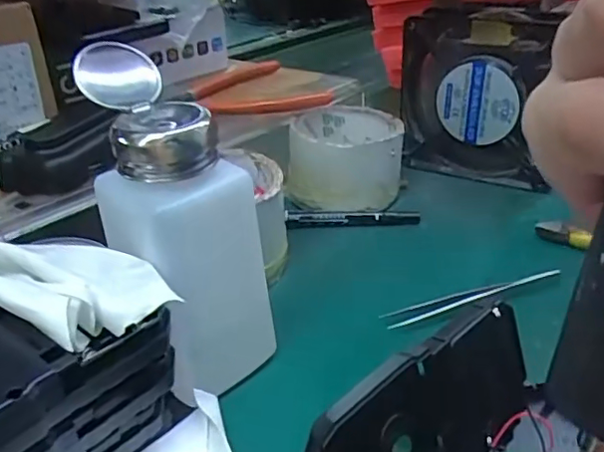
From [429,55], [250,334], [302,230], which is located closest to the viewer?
[250,334]

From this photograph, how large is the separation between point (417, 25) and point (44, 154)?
26.3cm

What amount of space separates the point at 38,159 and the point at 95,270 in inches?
5.51

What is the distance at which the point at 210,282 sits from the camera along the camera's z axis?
0.24 m

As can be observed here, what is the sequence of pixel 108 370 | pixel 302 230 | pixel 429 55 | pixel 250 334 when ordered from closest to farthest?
pixel 108 370
pixel 250 334
pixel 302 230
pixel 429 55

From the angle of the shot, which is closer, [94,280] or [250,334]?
[94,280]

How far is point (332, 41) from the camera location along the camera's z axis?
2.976 feet

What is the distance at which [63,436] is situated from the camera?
0.19 m

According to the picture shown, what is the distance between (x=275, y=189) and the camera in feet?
1.04

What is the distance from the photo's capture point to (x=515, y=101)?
403 mm

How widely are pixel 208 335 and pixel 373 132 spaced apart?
24.3 centimetres

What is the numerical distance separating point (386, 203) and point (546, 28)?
0.15m

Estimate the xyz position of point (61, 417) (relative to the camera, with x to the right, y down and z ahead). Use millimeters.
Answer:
(-75, 60, 182)

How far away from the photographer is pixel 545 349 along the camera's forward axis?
315mm

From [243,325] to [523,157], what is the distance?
0.852 ft

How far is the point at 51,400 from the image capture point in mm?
176

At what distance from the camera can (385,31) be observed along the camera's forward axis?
68.0cm

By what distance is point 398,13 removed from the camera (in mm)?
653

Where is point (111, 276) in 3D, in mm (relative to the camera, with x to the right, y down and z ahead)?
(-71, 19, 217)

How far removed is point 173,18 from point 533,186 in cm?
30.8

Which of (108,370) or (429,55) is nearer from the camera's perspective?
(108,370)

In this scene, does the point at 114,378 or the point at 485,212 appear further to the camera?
the point at 485,212

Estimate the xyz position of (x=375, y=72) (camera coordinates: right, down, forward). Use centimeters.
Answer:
(10.2, -21.4, 80.6)
